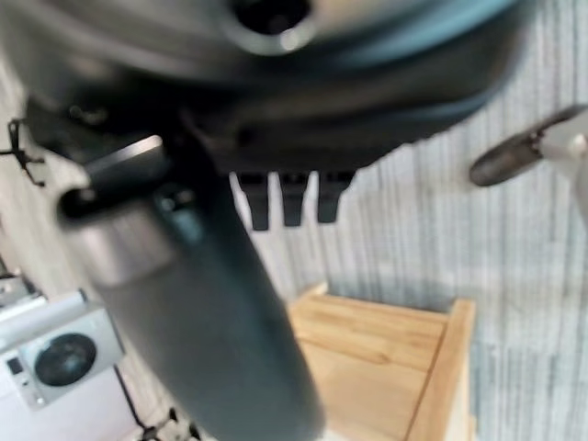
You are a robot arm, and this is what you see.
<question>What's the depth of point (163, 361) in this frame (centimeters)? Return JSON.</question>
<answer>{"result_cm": 7.0}</answer>
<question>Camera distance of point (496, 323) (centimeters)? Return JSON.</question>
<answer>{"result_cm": 64.7}</answer>
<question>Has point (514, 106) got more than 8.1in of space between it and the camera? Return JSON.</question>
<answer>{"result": true}</answer>
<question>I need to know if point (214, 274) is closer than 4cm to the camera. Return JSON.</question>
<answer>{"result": false}</answer>
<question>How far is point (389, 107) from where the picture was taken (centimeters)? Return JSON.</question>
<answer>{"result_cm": 5.8}</answer>
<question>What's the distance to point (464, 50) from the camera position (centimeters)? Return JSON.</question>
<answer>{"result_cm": 4.9}</answer>
